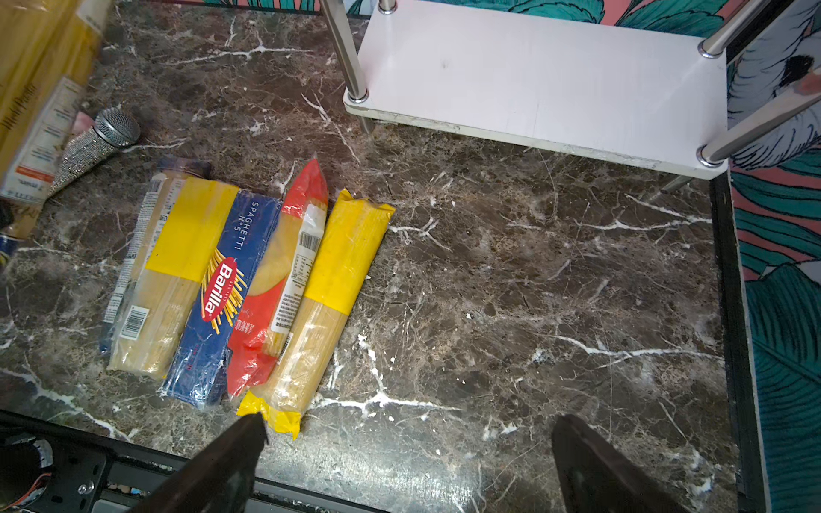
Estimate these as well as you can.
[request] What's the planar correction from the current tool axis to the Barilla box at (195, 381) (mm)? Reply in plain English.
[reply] In the tool frame, pointing the fingers straight at the Barilla box at (195, 381) calls for a shift of 258 millimeters left and 190 millimeters down.
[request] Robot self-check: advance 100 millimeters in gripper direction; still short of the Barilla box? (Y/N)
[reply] Y.
